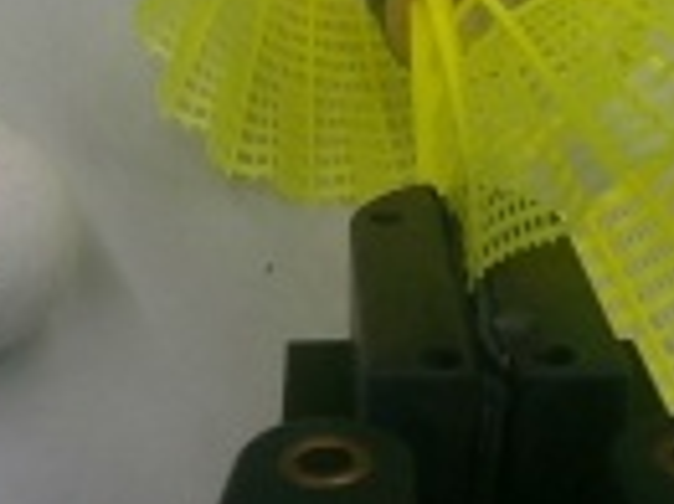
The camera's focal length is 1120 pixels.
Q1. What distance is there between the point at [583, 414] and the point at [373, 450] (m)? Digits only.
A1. 0.015

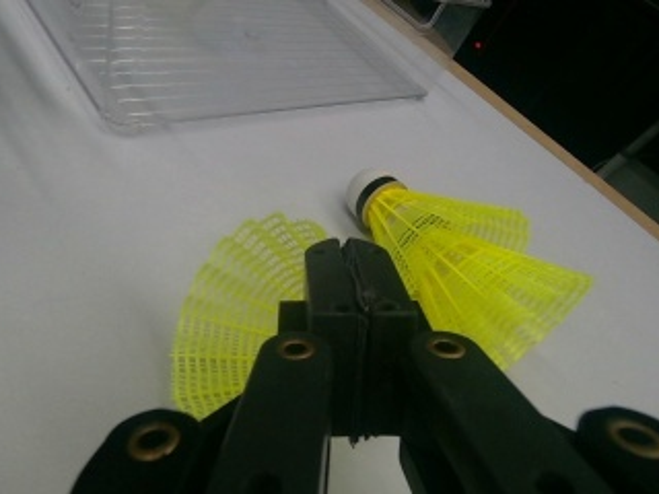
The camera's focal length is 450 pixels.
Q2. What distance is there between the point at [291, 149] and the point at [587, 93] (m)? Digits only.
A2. 1.515

